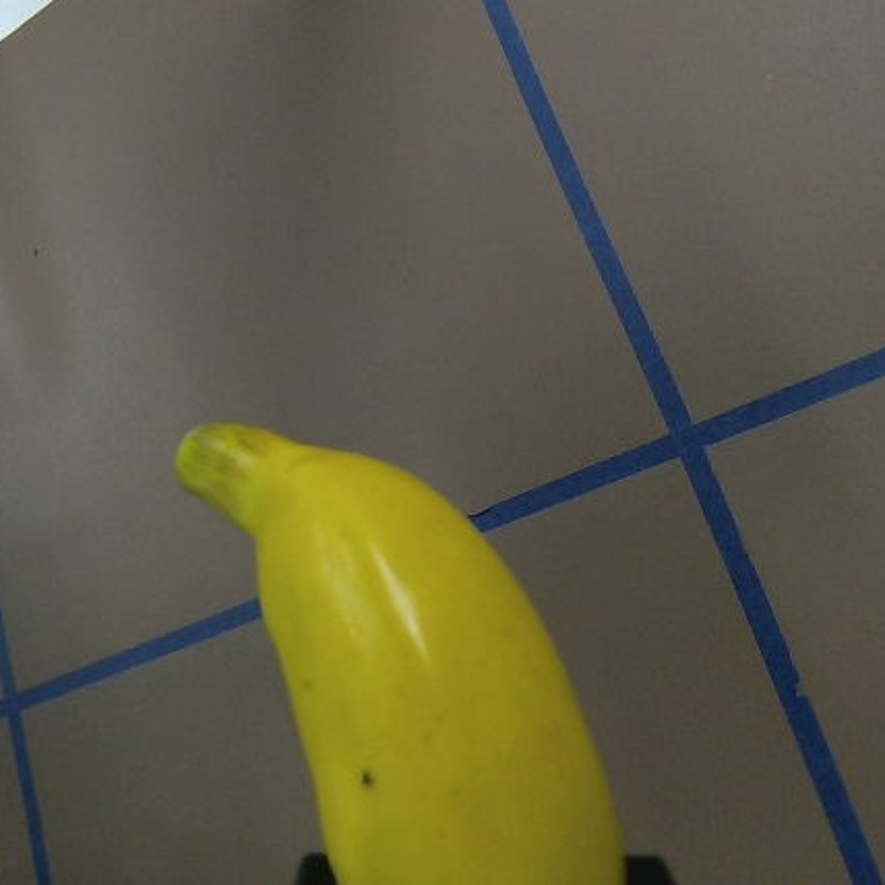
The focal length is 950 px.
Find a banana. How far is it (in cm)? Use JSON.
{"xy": [443, 728], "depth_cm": 12.3}
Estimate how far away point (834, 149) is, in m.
0.378
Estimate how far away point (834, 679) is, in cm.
35.5
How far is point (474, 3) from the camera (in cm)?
46.0
